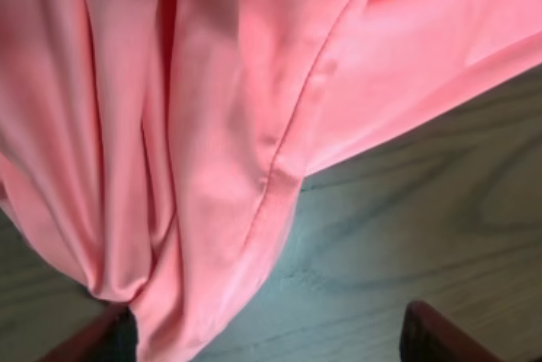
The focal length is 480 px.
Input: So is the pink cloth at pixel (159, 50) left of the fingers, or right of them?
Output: Left.
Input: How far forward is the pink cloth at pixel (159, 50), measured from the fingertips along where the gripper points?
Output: 66 mm.
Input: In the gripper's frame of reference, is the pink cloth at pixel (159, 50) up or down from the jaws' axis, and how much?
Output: Up: 40 mm.
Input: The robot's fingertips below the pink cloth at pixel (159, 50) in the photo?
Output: Yes.
